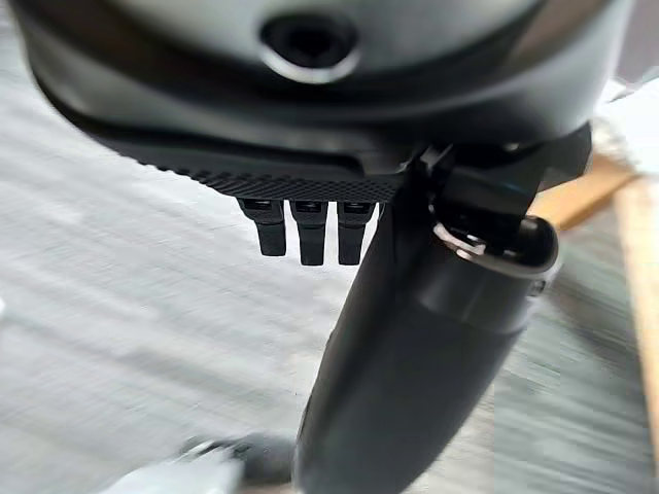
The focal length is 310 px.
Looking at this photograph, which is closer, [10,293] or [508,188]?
[508,188]

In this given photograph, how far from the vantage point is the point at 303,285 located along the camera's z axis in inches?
25.02

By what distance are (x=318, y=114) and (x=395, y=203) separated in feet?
0.09

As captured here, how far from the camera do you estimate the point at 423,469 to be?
0.08m

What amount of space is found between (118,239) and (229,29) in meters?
0.68

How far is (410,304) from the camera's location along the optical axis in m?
0.06

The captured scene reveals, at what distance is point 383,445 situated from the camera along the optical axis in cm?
7.8

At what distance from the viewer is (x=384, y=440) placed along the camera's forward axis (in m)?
0.08

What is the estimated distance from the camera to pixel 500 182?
65 millimetres

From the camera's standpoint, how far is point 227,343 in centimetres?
55.8

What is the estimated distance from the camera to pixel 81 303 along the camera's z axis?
53.4cm

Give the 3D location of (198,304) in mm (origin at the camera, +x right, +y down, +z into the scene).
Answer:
(-271, 83, 575)

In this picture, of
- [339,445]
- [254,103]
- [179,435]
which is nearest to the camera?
[254,103]

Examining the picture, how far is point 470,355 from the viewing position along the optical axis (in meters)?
0.06

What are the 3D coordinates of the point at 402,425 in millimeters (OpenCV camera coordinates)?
(13, 39, 74)

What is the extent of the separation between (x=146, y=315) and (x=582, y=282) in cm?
104.8

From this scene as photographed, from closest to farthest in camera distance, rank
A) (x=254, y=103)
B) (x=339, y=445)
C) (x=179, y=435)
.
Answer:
(x=254, y=103)
(x=339, y=445)
(x=179, y=435)

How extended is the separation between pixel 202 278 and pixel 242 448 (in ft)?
0.99

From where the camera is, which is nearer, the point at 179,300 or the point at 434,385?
the point at 434,385

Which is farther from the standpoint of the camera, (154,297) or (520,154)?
(154,297)

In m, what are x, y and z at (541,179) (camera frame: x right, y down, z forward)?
(0.041, -0.017, 0.065)

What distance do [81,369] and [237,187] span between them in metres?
0.60

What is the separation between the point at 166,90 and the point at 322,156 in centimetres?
2.7
